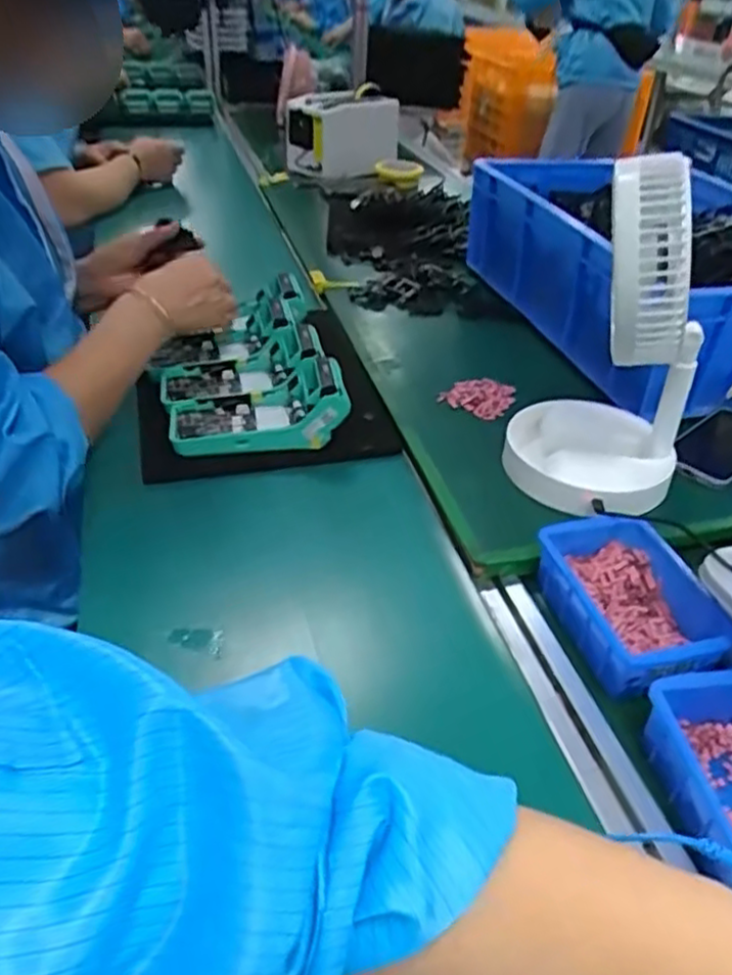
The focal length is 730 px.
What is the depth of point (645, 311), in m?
0.550
